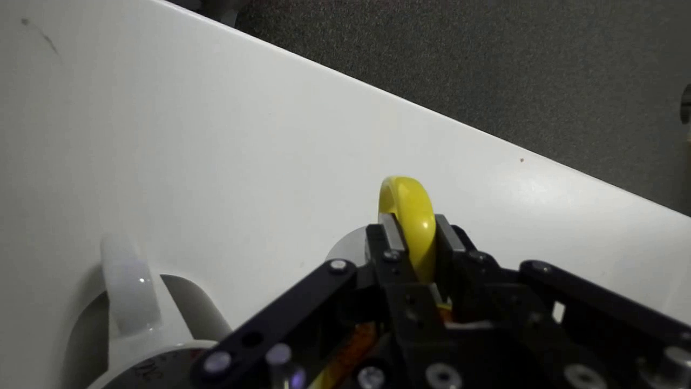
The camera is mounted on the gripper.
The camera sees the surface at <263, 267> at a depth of 28 centimetres.
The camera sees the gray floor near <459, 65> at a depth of 162 centimetres.
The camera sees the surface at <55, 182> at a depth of 21 centimetres.
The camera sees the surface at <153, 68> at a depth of 23 centimetres.
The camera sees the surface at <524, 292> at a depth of 10 centimetres.
